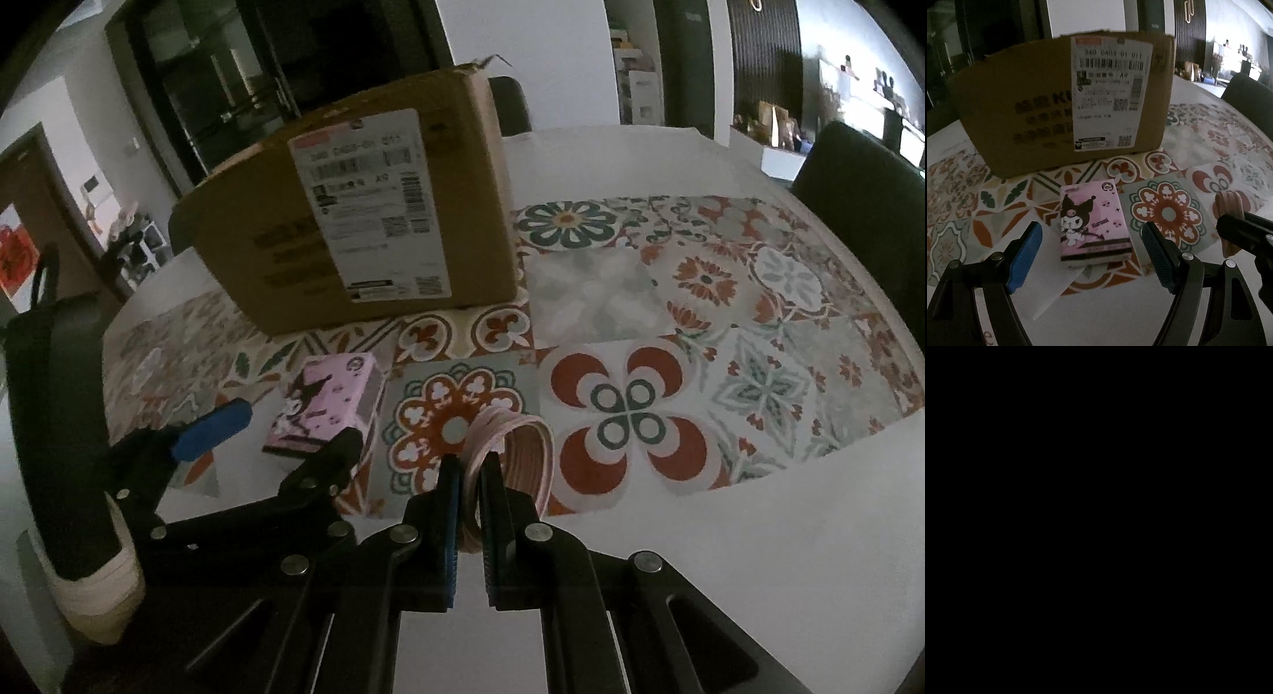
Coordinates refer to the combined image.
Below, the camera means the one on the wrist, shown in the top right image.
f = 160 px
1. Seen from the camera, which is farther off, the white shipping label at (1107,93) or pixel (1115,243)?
The white shipping label at (1107,93).
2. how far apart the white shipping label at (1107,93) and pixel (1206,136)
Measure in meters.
0.208 meters.
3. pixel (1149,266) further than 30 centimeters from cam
No.
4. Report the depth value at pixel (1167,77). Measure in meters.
0.138 meters.
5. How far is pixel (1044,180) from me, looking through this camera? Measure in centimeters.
19.1 centimeters.
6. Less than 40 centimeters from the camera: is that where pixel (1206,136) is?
Yes.
